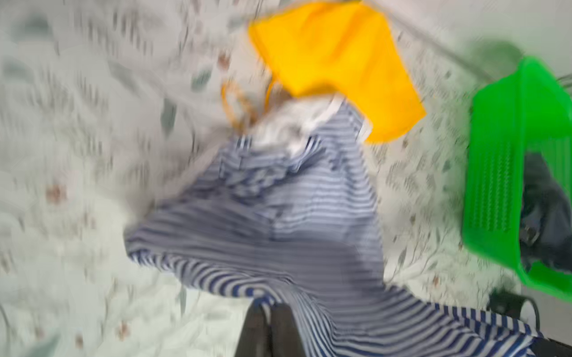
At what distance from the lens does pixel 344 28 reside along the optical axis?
39.1 cm

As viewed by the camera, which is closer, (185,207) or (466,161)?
(185,207)

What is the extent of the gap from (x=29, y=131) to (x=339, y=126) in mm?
304

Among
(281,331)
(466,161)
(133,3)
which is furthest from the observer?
(466,161)

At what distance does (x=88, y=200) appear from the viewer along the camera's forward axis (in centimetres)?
26.1

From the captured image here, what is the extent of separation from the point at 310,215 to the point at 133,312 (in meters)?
0.197

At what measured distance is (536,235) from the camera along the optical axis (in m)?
0.537

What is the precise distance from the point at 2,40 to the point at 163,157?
154mm

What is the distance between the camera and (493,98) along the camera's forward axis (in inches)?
21.81

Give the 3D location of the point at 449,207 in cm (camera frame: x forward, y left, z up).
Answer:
(55.3, -28.7, -4.6)

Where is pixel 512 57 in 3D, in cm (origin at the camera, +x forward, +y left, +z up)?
(64.0, -47.8, 24.2)

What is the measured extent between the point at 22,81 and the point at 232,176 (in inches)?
7.67

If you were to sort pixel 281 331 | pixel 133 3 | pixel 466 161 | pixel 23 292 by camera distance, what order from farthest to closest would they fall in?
pixel 466 161 → pixel 133 3 → pixel 23 292 → pixel 281 331

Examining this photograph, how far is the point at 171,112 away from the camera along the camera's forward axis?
299mm

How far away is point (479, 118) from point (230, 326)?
551mm

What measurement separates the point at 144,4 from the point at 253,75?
0.131 metres

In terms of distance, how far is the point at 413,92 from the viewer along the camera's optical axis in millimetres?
486

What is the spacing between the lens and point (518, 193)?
1.570 feet

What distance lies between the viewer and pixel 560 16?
0.512 metres

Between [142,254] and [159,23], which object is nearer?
[142,254]

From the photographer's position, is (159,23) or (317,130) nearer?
(159,23)

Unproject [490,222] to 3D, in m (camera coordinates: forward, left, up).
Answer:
(0.512, -0.331, -0.064)

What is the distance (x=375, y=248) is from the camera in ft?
1.362
